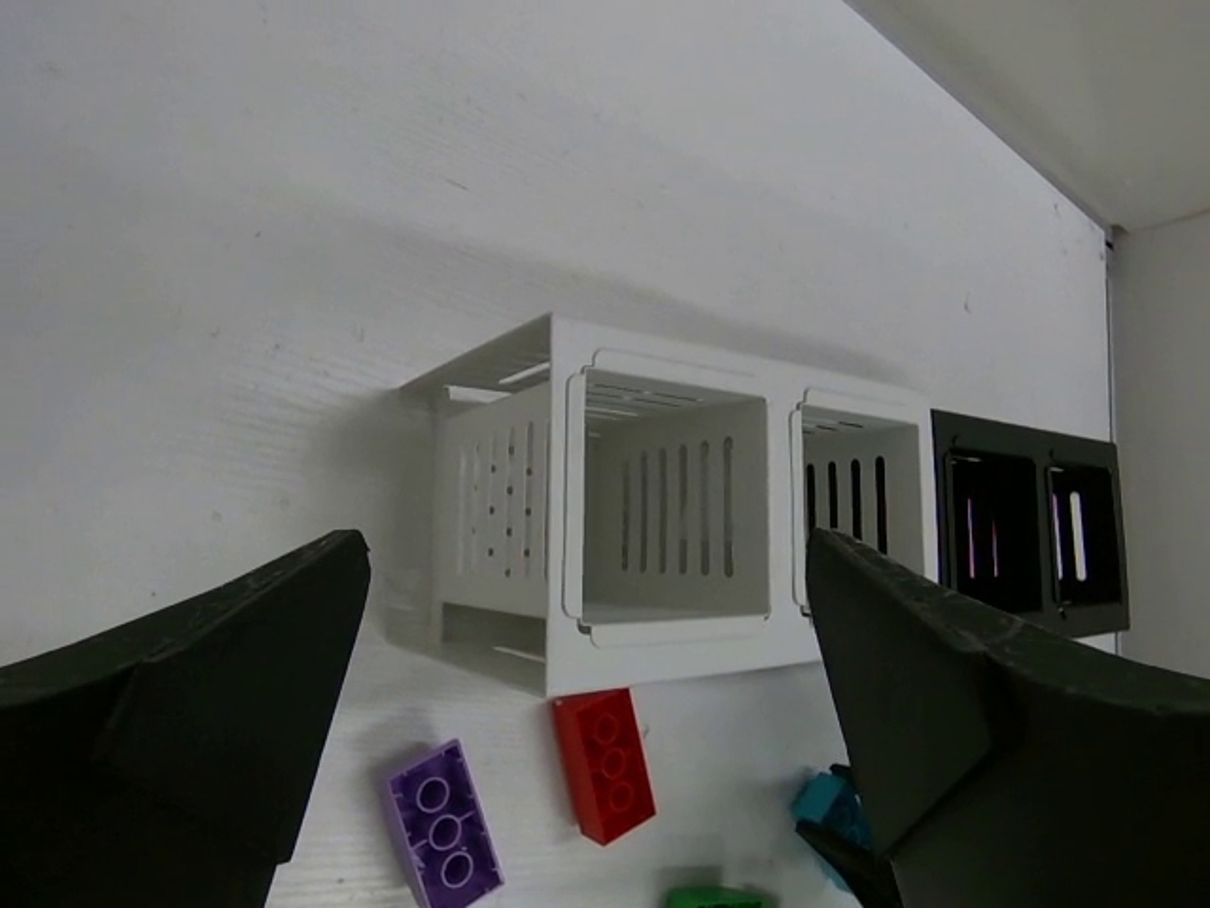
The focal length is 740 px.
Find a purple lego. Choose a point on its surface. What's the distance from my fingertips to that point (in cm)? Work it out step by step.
Where the fingertips would meet: pixel (581, 545), depth ≈ 14.9 cm
Purple lego: pixel (439, 827), depth ≈ 29.2 cm
Ahead = object depth - fingertip depth = 29.2 - 14.9 = 14.3 cm
Right of the fingertips ≈ -6.2 cm
Down from the fingertips ≈ 12.8 cm
Straight-line distance = √(ahead² + right² + down²) = √(14.3² + (-6.2)² + 12.8²) = 20.2 cm
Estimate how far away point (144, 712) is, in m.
0.081
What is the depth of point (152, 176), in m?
0.269
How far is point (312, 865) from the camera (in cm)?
27.6
